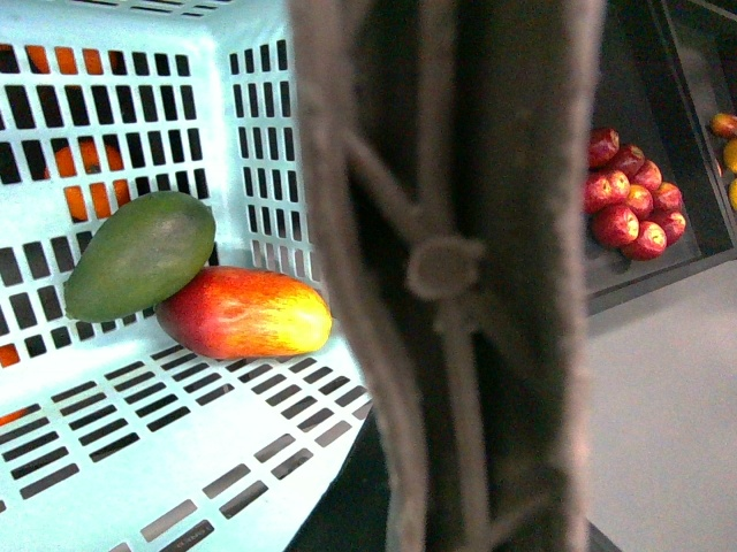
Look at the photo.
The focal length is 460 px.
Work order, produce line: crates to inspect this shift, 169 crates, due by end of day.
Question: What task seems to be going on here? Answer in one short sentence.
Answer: A gripper seems to be moving or sorting fruit between containers.

Question: How far does the spot at pixel 131,455 sit from the basket at pixel 173,460 (centimeters)? Use a full sentence.
Answer: Between the basket at pixel 173,460 and the spot at pixel 131,455, the distance is 2.2 cm.

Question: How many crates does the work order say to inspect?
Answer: 169 crates

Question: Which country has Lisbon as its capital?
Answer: Portugal

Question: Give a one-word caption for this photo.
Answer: Fruit

Question: Which is farther out, the spot at pixel 264,59 or the basket at pixel 173,460? Use a full sentence.
Answer: Given the spot at pixel 264,59 and the basket at pixel 173,460, the farther one from the lens is the spot at pixel 264,59.

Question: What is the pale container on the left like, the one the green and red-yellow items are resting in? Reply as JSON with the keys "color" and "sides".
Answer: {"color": "white", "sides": "slotted"}

